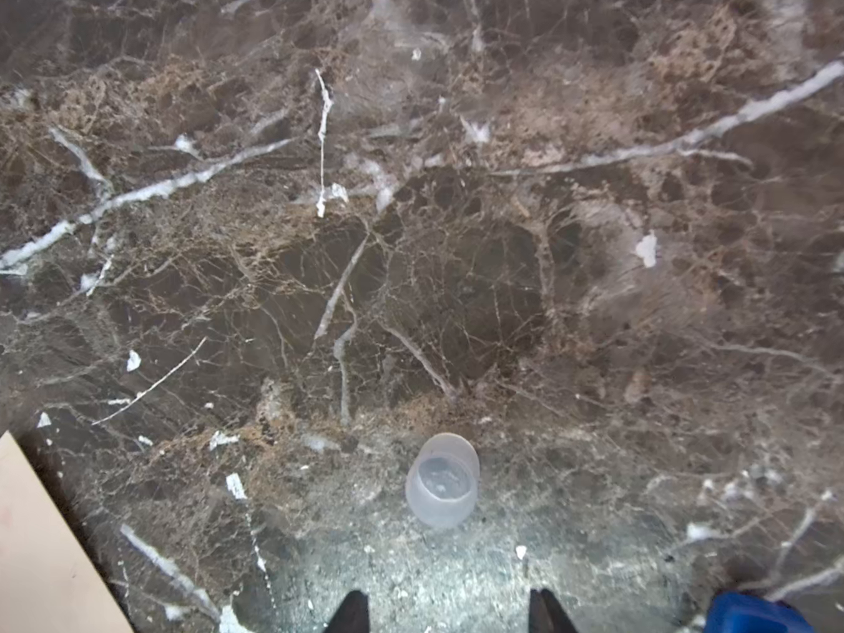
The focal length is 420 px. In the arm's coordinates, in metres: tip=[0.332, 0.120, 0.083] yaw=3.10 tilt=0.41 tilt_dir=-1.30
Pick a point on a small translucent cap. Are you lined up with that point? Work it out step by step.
Small translucent cap: pixel (444, 488)
Spot straight below the gripper: (462, 478)
Offset right in the picture ≈ -0.006 m
Offset up in the picture ≈ -0.002 m
Picture right, in the arm's axes = (cos(yaw), sin(yaw)) = (cos(3.10), sin(3.10)) = (-0.999, 0.042)
Picture up, in the arm's axes = (-sin(yaw), cos(yaw)) = (-0.042, -0.999)
Move = offset right × picture right + offset up × picture up = -0.006 × (-0.999, 0.042) + (-0.002) × (-0.042, -0.999) = (0.006, 0.002) m
New position = tip + move = (0.332, 0.120) + (0.006, 0.002) = (0.338, 0.122) m
Length of the move = √(0.006² + 0.002²) = 0.006 m
Lined up (within 0.02 m)? 0.006 < 0.02, so yes
